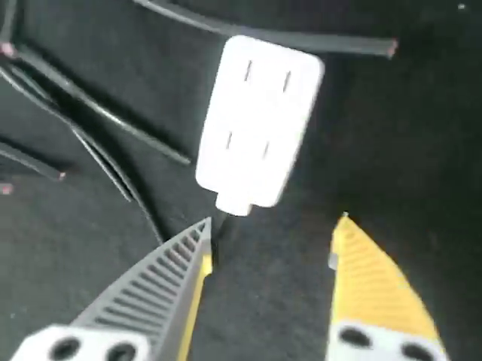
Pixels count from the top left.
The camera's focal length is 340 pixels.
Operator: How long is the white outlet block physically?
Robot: Approx. 6.1 cm.
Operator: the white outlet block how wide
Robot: Approx. 3.5 cm.
